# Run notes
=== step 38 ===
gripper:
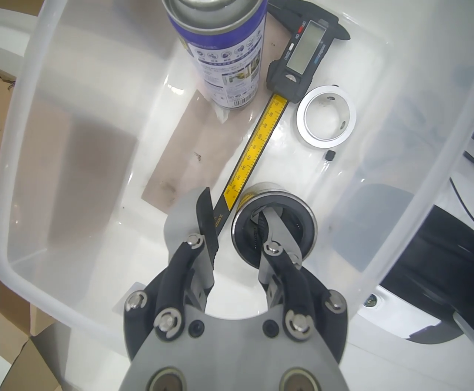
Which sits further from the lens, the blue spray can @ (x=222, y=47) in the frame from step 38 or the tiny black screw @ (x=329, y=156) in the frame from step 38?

the tiny black screw

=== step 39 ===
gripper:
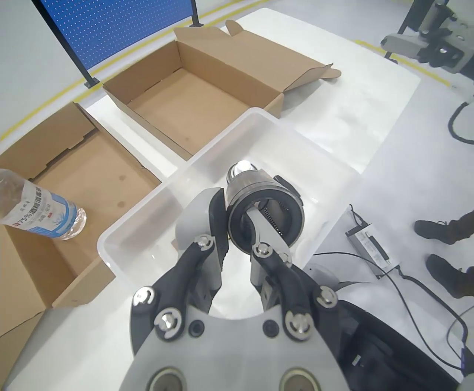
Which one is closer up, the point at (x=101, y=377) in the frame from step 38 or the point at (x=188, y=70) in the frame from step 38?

the point at (x=188, y=70) in the frame from step 38

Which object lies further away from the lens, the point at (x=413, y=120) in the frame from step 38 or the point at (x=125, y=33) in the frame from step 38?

the point at (x=413, y=120) in the frame from step 38

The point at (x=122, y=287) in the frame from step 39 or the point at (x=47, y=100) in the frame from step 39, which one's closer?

the point at (x=122, y=287) in the frame from step 39

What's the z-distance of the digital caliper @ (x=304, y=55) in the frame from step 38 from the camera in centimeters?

13.0 cm

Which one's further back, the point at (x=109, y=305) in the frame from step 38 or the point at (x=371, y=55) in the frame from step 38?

the point at (x=371, y=55) in the frame from step 38

